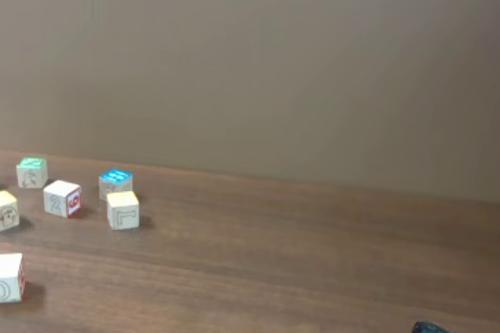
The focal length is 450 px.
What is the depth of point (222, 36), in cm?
56.5
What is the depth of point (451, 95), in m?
0.55
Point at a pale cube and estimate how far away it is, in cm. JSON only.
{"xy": [0, 275], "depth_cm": 35.9}
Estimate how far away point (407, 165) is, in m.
0.60
